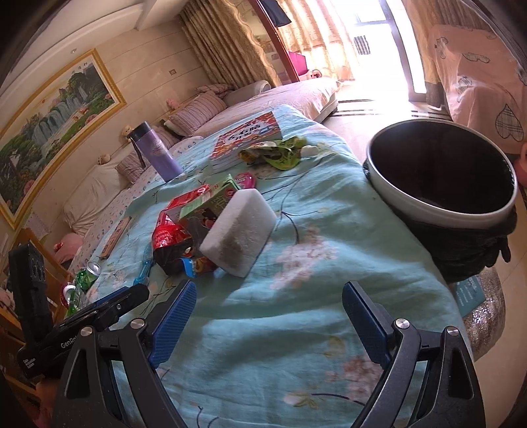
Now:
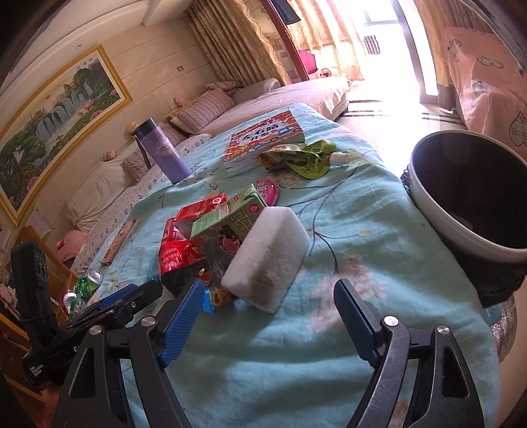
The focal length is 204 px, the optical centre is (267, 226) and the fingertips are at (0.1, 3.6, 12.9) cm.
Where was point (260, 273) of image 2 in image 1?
[229, 239]
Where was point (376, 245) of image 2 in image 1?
[332, 218]
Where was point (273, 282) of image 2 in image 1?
[241, 248]
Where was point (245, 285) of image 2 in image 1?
[217, 248]
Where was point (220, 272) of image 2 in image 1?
[200, 243]
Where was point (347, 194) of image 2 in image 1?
[312, 180]
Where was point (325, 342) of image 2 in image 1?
[284, 297]
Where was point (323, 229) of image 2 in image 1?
[290, 209]
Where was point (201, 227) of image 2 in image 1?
[187, 211]
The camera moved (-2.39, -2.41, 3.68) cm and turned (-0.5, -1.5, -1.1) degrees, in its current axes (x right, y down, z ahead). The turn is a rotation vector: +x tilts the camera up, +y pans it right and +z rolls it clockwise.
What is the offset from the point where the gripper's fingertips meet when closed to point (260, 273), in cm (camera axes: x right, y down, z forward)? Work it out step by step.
Match in image 1: (229, 239)
Lens distortion: small
With the camera's turn undone = (229, 239) rotated by (0.5, 1.5, 1.1) degrees = (234, 236)
Shift in y = 236 − 273 = -37 px
Pixels from centre = 236 − 226 = 10 px
Depth = (focal length × move down − pixels from centre × move ahead) / shift = (204 × (-2.41) − 10 × 3.68) / (-37) = (-491.64 − 36.8) / (-37) = -528.44 / (-37) = 14.3 cm
Right of the camera = (x − centre x) × depth / focal length = (260 − 267) × 14.3 / 204 = -0.5 cm
Down from the camera = (y − centre y) × depth / focal length = (273 − 226) × 14.3 / 204 = 3.3 cm
From the fingertips = (right, down, depth) − fingertips = (-0.5, 3.3, 14.3) − (0.1, 3.6, 12.9) = (-0.6, -0.3, 1.4) cm
Between the fingers? maybe
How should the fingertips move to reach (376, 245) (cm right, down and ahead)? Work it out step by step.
Match in image 1: (332, 218)
Lens distortion: too large to triangulate
Depth by eye ≈ 15.5 cm
Right of the camera ≈ 9.2 cm
Down from the camera ≈ 1.6 cm
From the fingertips = (right, down, depth) − fingertips = (9.2, 1.6, 15.5) − (0.1, 3.6, 12.9) = (9.1, -2.0, 2.6) cm
Between the fingers? no
